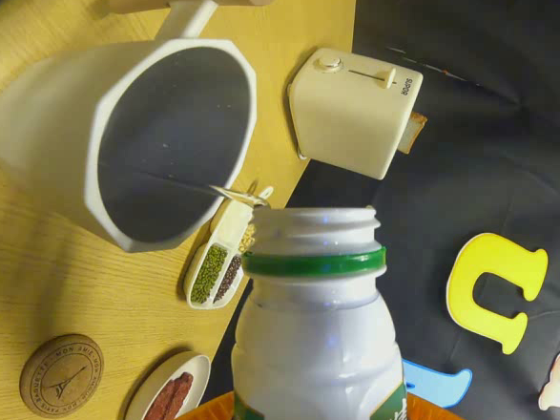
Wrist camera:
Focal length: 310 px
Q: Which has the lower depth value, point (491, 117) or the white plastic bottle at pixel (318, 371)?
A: The white plastic bottle at pixel (318, 371), by the look of it.
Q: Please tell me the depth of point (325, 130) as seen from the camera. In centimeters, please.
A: Approximately 46 cm.
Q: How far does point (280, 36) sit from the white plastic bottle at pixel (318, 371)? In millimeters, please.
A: I'd say 400 mm.
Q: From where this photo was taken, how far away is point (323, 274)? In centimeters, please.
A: Estimated at 8 cm.
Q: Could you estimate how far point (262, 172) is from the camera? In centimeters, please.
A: I'd estimate 49 cm.
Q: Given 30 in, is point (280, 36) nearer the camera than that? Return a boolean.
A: True
